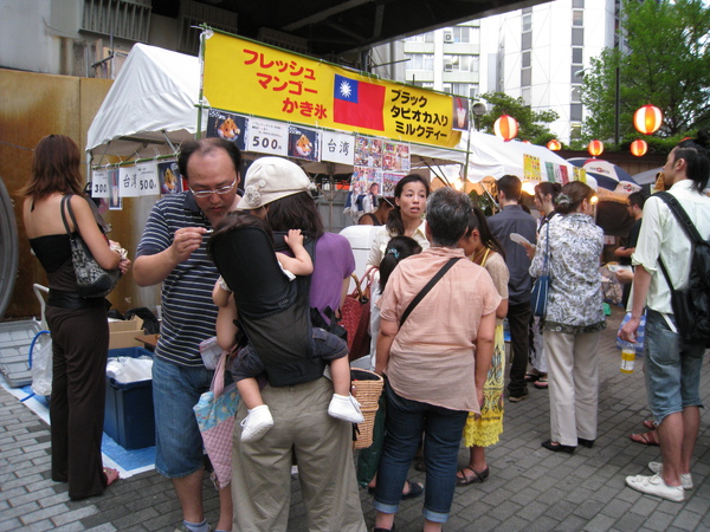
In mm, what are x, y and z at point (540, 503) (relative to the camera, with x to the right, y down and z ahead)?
(1163, 1490, 3207)

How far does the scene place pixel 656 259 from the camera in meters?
3.18

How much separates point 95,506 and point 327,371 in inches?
78.9

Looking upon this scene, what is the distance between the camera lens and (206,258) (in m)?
2.33

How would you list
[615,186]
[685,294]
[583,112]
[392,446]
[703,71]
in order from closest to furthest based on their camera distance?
[392,446], [685,294], [615,186], [703,71], [583,112]

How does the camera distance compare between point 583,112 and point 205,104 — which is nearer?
point 205,104

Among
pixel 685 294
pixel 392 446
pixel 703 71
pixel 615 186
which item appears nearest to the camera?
pixel 392 446

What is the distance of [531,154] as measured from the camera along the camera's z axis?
9.44m

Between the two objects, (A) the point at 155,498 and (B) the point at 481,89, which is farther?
(B) the point at 481,89

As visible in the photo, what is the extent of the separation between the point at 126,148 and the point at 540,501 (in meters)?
5.64

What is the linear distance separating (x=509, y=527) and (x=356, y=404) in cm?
157

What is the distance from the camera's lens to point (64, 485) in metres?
3.25

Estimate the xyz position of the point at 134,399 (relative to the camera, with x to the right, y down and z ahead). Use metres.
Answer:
(-1.59, 0.96, 3.68)

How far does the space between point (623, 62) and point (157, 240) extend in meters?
27.5

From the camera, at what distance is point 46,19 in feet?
23.3

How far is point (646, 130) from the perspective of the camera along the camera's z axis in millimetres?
11719

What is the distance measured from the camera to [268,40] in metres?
9.79

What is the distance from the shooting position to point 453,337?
2.47 m

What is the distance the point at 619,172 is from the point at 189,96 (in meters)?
11.7

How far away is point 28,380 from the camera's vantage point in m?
5.16

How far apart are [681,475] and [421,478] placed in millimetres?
1677

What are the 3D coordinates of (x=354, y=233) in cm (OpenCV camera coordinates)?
(-1, -35, 556)

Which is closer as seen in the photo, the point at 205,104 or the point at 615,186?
the point at 205,104
